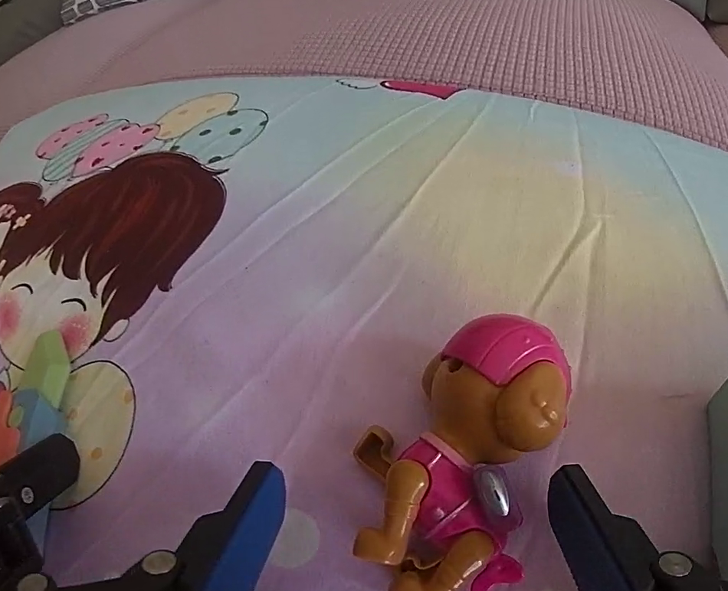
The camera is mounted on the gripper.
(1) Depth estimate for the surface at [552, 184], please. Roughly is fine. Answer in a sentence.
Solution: In this image, the depth of the surface at [552, 184] is roughly 0.20 metres.
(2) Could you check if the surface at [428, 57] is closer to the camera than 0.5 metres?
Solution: Yes.
